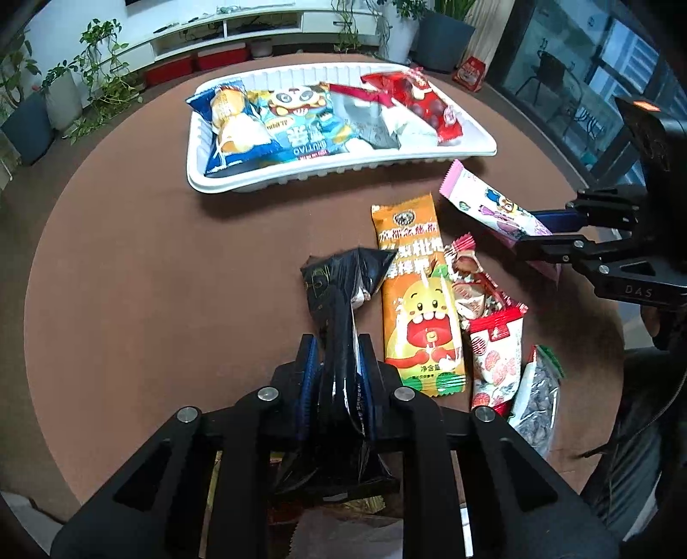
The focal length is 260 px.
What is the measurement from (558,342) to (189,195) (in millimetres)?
341

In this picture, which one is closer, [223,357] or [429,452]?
[429,452]

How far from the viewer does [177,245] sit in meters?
0.167

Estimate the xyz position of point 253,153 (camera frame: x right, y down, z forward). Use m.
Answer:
(-0.060, -0.089, 0.171)

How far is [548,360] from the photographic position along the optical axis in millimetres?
132

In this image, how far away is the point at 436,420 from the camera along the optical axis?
0.208 ft

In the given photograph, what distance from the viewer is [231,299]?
0.155 meters

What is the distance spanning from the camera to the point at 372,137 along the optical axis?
0.657ft

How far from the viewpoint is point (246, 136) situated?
171 mm

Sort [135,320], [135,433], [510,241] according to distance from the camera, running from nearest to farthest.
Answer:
[135,433]
[135,320]
[510,241]

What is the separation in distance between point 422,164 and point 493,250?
107 millimetres

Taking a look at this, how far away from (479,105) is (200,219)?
46.4cm

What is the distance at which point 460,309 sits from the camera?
15.6 centimetres

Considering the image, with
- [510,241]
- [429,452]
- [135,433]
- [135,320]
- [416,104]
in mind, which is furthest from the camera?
[416,104]

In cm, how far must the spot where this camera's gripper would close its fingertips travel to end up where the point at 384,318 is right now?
4.2

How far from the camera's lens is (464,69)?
1.484m

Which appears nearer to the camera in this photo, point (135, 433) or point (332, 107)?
point (135, 433)

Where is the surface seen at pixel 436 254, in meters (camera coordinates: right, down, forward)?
(0.066, -0.014, 0.166)

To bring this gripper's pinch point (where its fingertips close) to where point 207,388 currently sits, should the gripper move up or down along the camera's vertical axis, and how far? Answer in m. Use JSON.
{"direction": "down", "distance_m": 0.031}

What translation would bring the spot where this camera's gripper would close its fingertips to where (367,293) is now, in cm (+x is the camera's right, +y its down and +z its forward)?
(1.7, -2.5, 1.1)

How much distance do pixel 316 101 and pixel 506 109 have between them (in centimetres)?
237.3

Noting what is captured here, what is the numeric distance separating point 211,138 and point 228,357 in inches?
7.34

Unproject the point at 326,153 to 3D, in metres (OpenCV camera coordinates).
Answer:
(-0.008, -0.096, 0.193)

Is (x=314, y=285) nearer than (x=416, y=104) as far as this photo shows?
Yes

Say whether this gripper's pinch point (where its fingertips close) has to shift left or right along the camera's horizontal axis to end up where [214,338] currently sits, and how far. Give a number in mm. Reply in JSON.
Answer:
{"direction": "left", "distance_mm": 73}

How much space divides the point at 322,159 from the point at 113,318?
0.190 meters

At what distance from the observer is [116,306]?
0.462 feet
